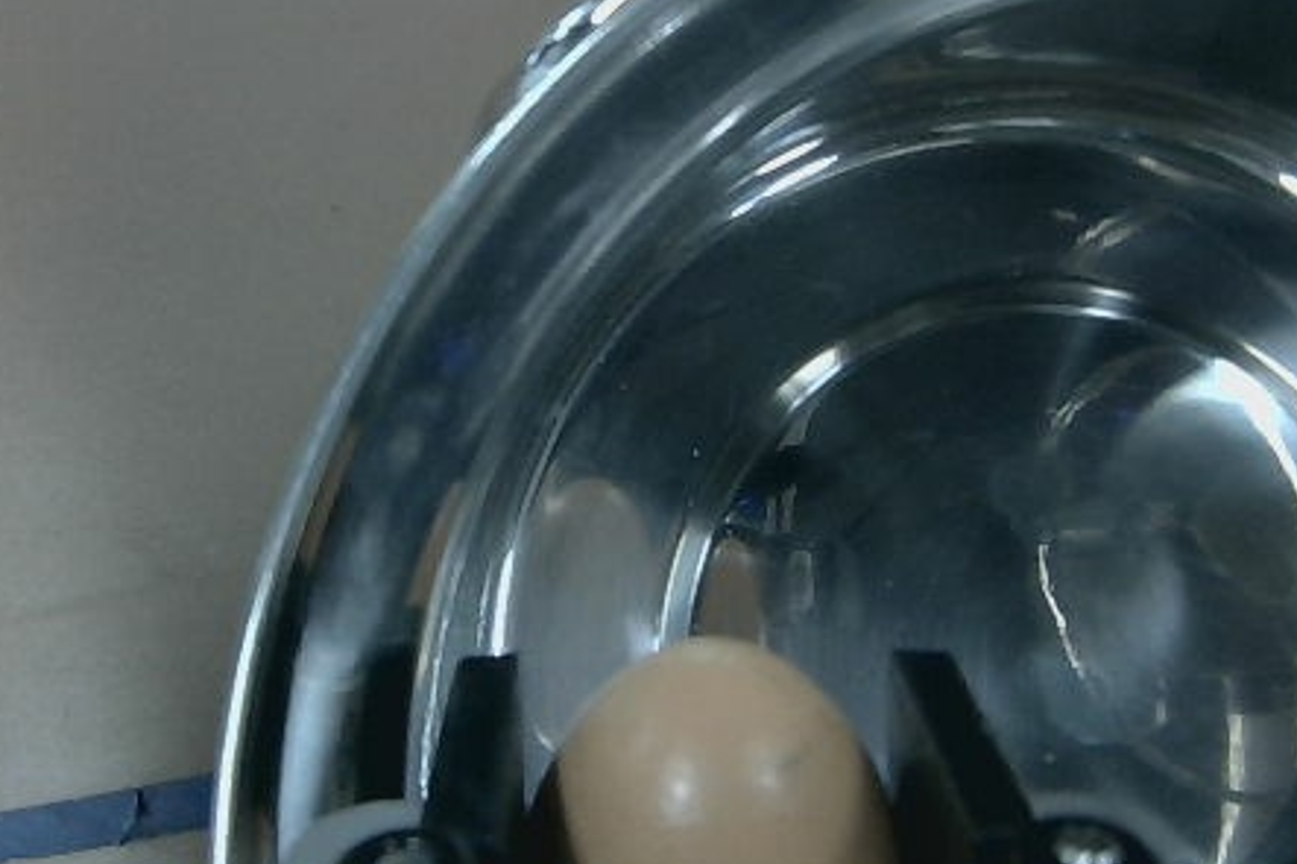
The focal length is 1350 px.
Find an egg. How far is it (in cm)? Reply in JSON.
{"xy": [721, 806], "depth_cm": 13.3}
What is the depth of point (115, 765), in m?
0.267
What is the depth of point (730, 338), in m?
0.228
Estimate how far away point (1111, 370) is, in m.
0.242
